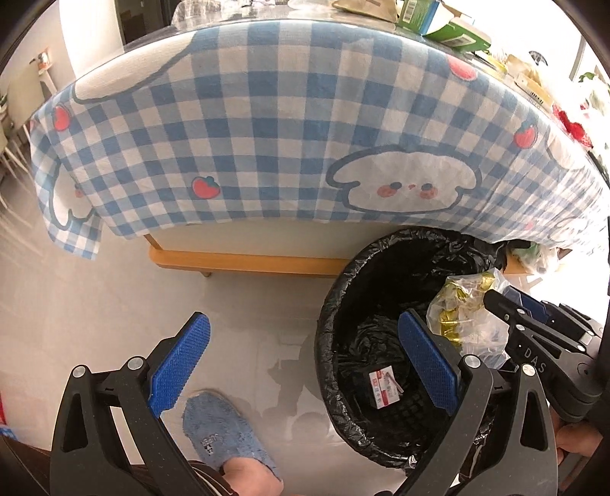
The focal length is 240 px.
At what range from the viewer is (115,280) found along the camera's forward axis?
1.577ft

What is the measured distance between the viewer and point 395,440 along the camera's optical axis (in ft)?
0.606

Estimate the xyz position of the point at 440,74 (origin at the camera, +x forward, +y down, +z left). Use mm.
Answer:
(82, -93, -73)

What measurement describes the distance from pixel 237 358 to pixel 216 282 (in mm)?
174

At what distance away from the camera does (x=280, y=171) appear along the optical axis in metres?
0.155

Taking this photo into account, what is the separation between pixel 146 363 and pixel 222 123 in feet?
0.418

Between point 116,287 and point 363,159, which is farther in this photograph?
point 116,287

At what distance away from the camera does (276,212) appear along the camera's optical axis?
199 millimetres

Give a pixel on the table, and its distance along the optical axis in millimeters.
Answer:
(267, 114), 115 millimeters

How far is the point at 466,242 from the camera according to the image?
0.834 feet

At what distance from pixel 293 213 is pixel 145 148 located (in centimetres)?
13.2

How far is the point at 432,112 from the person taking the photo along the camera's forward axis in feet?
0.343

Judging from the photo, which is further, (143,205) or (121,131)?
(143,205)

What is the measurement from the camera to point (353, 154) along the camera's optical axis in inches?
5.51

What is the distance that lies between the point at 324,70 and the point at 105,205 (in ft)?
0.684

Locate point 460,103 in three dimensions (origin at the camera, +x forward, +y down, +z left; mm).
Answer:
(94, -86, -92)

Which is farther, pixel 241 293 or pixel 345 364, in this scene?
pixel 241 293

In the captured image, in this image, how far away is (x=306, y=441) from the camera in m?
0.358
